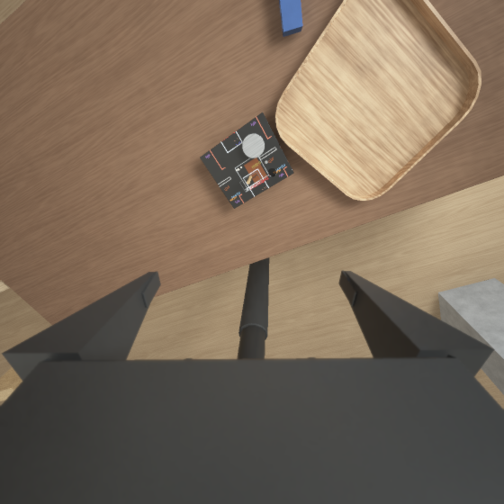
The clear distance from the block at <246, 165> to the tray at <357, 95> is 0.8 cm.
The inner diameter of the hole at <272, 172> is 1.7 cm.
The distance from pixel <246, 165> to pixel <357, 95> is 23.4 cm.
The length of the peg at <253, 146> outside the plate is 1.1 cm.
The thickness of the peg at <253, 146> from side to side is 4.2 cm.
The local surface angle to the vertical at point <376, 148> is 90°.
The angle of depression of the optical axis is 61°.
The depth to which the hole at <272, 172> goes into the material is 1.2 cm.
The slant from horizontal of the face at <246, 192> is 0°.
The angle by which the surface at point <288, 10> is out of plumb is 90°.
